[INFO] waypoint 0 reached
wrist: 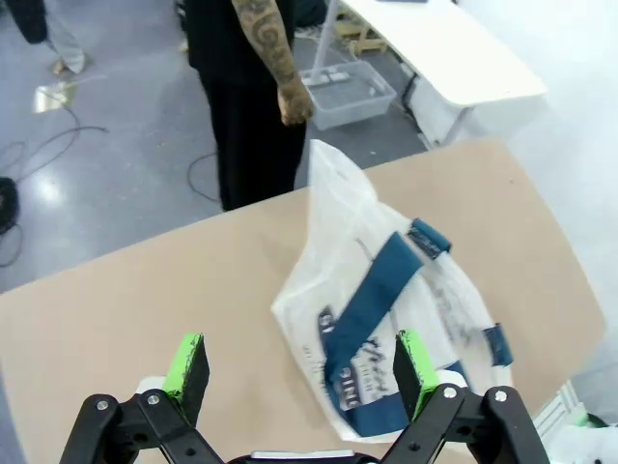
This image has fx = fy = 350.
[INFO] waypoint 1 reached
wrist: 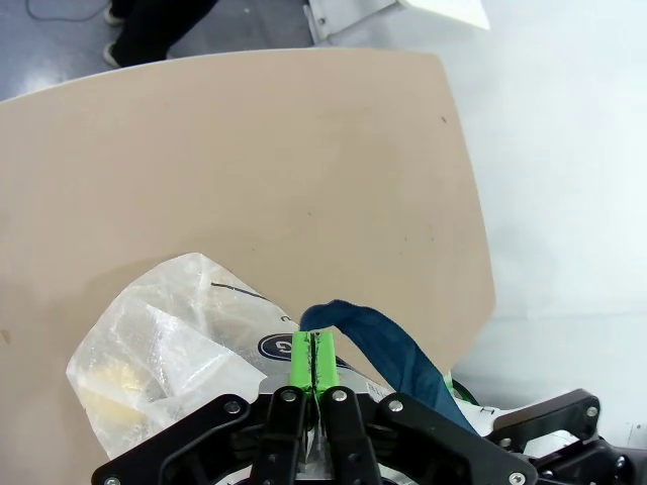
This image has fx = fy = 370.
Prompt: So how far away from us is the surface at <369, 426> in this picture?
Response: Looks like 9.6 centimeters.

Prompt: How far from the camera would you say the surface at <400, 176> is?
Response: I'd estimate 56.5 centimeters.

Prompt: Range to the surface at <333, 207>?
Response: It's roughly 46.5 centimeters from the lens.

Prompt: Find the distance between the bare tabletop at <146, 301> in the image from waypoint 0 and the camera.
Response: Maybe 50.8 centimeters.

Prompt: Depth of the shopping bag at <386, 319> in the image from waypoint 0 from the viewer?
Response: 31.1 centimeters or so.

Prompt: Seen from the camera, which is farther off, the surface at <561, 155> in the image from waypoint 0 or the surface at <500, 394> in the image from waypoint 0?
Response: The surface at <561, 155> in the image from waypoint 0 is farther.

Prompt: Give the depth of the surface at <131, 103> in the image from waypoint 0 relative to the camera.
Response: Roughly 189.4 centimeters.

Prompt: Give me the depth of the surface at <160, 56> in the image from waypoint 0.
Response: About 213.0 centimeters.

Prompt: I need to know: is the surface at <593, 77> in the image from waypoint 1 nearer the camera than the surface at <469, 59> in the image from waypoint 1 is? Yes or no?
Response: Yes.

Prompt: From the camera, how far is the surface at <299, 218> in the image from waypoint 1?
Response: Maybe 42.8 centimeters.

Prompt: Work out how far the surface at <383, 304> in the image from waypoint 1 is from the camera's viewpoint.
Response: 52.3 centimeters, roughly.

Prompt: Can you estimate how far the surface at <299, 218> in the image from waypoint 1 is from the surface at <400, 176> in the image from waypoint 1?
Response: Roughly 21.8 centimeters in a straight line.

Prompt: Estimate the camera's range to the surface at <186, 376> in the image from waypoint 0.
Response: Maybe 10.6 centimeters.

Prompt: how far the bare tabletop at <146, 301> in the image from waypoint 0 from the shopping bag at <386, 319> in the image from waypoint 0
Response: 38.5 centimeters or so.

